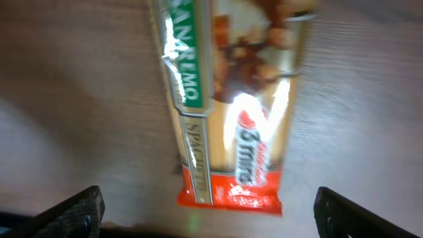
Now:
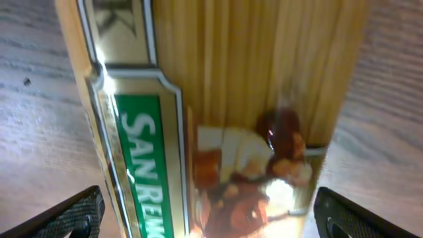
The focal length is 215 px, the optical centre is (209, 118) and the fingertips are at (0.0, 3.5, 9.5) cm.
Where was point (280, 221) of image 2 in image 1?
[276, 82]
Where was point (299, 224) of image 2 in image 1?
[293, 85]
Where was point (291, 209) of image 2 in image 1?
[285, 71]
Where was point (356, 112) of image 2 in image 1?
out of view
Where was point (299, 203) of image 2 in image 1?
[289, 65]
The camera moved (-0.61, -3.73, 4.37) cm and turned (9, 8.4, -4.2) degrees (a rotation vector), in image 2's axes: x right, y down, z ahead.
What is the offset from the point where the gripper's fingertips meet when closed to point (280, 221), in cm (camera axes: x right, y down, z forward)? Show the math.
In image 1: (276, 82)
Lens distortion: small
With the camera's turn undone = (276, 82) rotated by (-9, -8.4, 4.2) degrees = (243, 120)
Disparity in y = 120 - 221 = -101 px
Pixels from centre = 120 - 118 = 2 px
Depth = (focal length * move down - pixels from centre * move ahead) / disparity = (215 * (-3.73) - 2 * 4.37) / (-101) = (-801.95 - 8.74) / (-101) = -810.69 / (-101) = 8.0 cm
Right of the camera = (x - centre x) * depth / focal length = (280 - 209) * 8.0 / 215 = 2.6 cm
Down from the camera = (y - centre y) * depth / focal length = (221 - 118) * 8.0 / 215 = 3.8 cm
From the fingertips = (right, down, depth) - fingertips = (2.6, 3.8, 8.0) - (0.0, 3.5, 9.5) = (2.6, 0.3, -1.5) cm
Between the fingers? maybe
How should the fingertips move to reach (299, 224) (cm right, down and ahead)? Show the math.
In image 1: (293, 85)
Lens distortion: small
With the camera's turn undone = (293, 85) rotated by (-9, -8.4, 4.2) degrees = (259, 125)
Disparity in y = 125 - 224 = -99 px
Pixels from centre = 125 - 118 = 7 px
Depth = (focal length * move down - pixels from centre * move ahead) / disparity = (215 * (-3.73) - 7 * 4.37) / (-99) = (-801.95 - 30.59) / (-99) = -832.54 / (-99) = 8.4 cm
Right of the camera = (x - centre x) * depth / focal length = (299 - 209) * 8.4 / 215 = 3.5 cm
Down from the camera = (y - centre y) * depth / focal length = (224 - 118) * 8.4 / 215 = 4.1 cm
From the fingertips = (right, down, depth) - fingertips = (3.5, 4.1, 8.4) - (0.0, 3.5, 9.5) = (3.5, 0.6, -1.1) cm
Between the fingers? maybe
